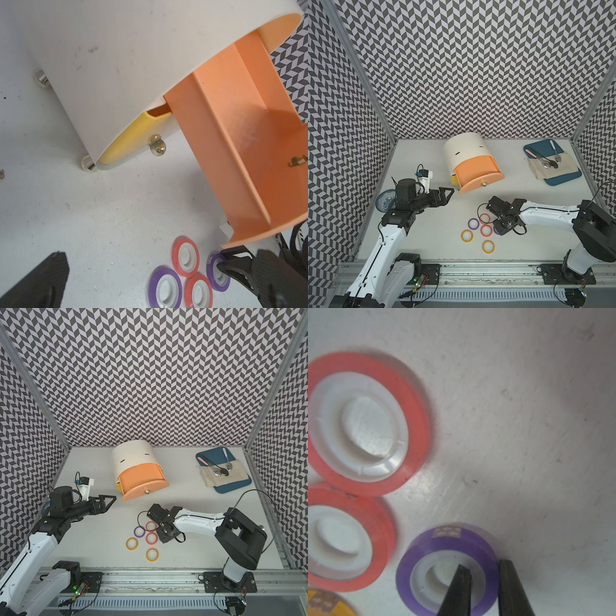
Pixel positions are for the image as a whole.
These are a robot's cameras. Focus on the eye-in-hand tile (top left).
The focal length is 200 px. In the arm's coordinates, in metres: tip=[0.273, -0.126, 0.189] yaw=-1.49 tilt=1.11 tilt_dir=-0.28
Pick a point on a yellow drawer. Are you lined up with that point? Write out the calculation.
Yellow drawer: at (126, 141)
Going straight down, the gripper lands at: (54, 258)
Error right in the picture ≈ 0.005 m
Error up in the picture ≈ 0.075 m
Picture right, in the arm's axes = (cos(yaw), sin(yaw)) = (cos(-1.49), sin(-1.49)) = (0.081, -0.997)
Picture up, in the arm's axes = (-sin(yaw), cos(yaw)) = (0.997, 0.081)
Move = error right · picture right + error up · picture up = 0.005 · (0.081, -0.997) + 0.075 · (0.997, 0.081) = (0.075, 0.001) m
New position = tip + move = (0.273, -0.126) + (0.075, 0.001) = (0.348, -0.125) m
Distance to move = √(0.075² + 0.001²) = 0.075 m
Lined up (within 0.02 m)? 0.075 ≥ 0.02, so no
